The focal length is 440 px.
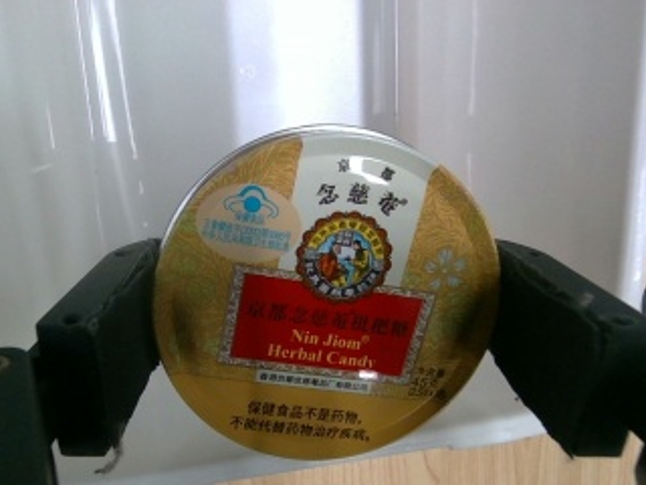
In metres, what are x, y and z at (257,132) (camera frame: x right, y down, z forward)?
(-0.032, -0.054, 0.212)

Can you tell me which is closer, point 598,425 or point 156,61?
point 598,425

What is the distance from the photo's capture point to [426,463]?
0.274m

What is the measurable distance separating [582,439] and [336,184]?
54 mm

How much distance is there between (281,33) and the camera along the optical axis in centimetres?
20.6

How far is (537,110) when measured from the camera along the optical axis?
0.806 feet

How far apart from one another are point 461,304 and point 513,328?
11 millimetres

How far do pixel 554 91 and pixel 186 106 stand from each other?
0.194 m

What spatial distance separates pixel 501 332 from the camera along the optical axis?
0.085m

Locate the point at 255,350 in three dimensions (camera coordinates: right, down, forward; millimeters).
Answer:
(-12, 19, 75)

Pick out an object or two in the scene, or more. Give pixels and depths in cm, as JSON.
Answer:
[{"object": "round gold candy tin", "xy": [326, 294], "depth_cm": 7.4}]

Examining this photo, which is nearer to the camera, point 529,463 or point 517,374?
point 517,374

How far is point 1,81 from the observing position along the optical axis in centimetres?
18.0

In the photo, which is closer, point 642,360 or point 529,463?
point 642,360

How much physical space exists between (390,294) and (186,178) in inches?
6.19

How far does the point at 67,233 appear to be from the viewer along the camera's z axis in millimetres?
198

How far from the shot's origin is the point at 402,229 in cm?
7.3

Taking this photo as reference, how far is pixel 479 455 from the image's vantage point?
28.2cm
